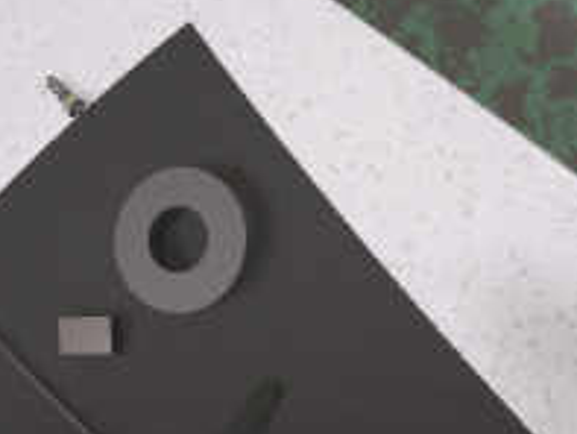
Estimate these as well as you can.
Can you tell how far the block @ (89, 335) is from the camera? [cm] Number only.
31.1
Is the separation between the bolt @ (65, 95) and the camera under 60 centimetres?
Yes.
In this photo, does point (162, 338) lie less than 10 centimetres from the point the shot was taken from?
No.
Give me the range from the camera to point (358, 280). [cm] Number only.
29.8
